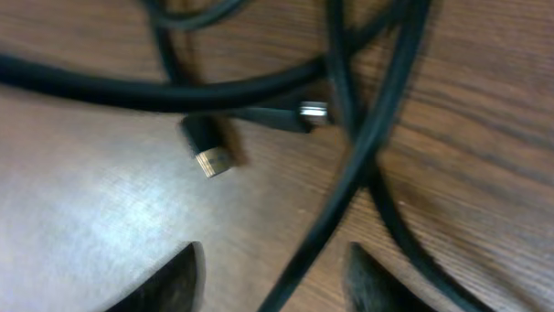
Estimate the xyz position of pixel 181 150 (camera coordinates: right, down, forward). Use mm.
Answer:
(-52, -3, 161)

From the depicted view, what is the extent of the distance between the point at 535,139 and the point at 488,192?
0.024 metres

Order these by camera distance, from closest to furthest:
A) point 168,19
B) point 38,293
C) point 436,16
point 436,16 < point 168,19 < point 38,293

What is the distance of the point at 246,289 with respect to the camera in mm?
151

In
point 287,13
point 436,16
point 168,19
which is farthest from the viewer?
point 168,19

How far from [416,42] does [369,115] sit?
33 millimetres

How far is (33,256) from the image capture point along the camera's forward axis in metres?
0.218

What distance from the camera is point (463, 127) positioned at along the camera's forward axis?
112 mm

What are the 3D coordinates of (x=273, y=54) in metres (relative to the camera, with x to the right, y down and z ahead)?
(-0.002, -0.048, 0.139)

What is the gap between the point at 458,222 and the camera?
0.374 ft

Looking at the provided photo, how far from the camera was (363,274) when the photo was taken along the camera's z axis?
0.243 feet

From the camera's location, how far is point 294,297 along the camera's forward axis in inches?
5.55

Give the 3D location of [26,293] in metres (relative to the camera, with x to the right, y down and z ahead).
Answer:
(-0.193, 0.105, 0.224)

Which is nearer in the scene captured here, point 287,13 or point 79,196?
point 287,13

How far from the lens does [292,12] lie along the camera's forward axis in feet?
0.441

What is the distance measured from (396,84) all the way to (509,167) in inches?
1.98

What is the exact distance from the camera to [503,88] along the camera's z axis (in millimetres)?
107

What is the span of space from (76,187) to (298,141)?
15.9 centimetres

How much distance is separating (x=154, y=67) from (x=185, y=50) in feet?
0.075

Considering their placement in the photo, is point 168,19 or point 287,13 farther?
point 168,19

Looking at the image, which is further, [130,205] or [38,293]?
[38,293]

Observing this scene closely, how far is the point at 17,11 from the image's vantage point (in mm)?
210

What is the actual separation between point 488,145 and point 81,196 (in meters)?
0.227
